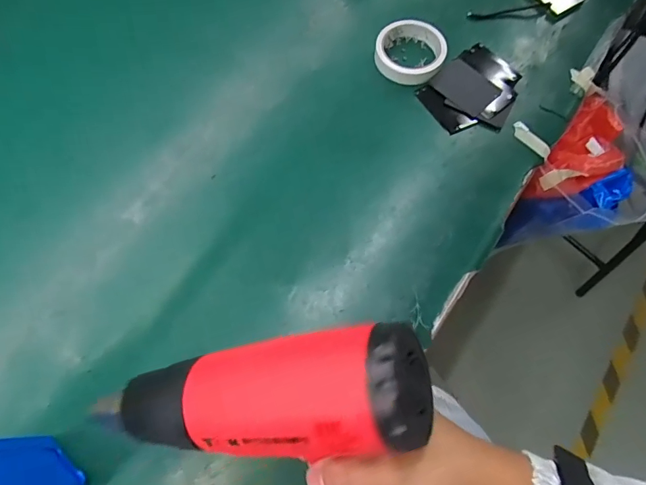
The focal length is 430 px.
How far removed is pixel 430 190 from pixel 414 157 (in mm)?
46

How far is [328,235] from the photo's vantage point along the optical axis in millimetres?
491

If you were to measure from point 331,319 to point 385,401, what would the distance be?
0.249 metres

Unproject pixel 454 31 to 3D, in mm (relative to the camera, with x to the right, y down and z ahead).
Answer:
(182, -291, 598)

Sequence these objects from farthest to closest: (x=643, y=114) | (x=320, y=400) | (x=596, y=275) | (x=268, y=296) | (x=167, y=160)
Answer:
(x=596, y=275), (x=643, y=114), (x=167, y=160), (x=268, y=296), (x=320, y=400)

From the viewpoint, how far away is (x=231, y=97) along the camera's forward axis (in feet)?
1.854

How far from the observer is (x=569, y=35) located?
1.915 feet

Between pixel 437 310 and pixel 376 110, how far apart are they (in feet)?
0.838

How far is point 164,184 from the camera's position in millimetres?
533

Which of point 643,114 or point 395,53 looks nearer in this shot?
point 395,53

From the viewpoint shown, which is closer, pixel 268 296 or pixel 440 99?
pixel 268 296

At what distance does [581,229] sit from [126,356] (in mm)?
592

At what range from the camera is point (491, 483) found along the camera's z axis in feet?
0.895

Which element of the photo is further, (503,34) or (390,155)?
(503,34)

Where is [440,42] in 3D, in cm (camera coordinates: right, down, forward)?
(15.4, -26.1, 56.6)

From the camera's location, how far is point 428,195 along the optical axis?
0.509 m

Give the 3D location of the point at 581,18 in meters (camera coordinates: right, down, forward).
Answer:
(0.360, -0.312, 0.602)

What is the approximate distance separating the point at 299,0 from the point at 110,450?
0.608 meters

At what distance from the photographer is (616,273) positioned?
3.509ft

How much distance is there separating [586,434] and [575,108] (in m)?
0.832

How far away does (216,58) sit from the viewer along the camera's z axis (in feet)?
1.958

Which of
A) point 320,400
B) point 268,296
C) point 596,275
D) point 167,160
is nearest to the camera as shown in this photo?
point 320,400

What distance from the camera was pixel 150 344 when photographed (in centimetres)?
45.6
